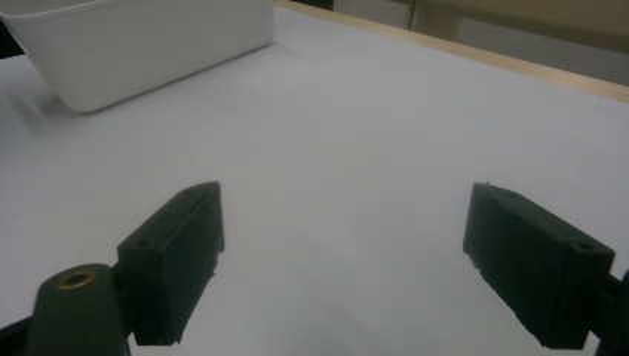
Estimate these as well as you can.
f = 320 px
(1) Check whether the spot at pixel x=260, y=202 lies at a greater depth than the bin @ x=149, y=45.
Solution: No.
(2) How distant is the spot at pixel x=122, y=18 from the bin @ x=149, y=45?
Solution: ~33 millimetres.
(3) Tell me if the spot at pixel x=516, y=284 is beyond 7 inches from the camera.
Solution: No.
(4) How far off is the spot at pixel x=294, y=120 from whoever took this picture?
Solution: ~306 millimetres.
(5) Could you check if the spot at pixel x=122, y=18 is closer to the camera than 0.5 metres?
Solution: Yes.
